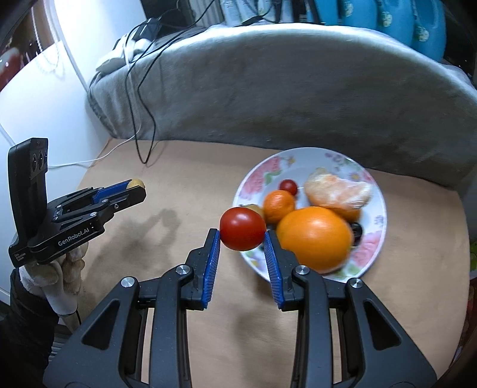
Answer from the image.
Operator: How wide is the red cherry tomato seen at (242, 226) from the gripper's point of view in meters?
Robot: ~0.031 metres.
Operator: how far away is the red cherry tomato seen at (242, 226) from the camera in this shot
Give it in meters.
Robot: ~0.116 metres.
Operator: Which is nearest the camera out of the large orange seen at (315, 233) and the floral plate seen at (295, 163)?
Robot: The large orange.
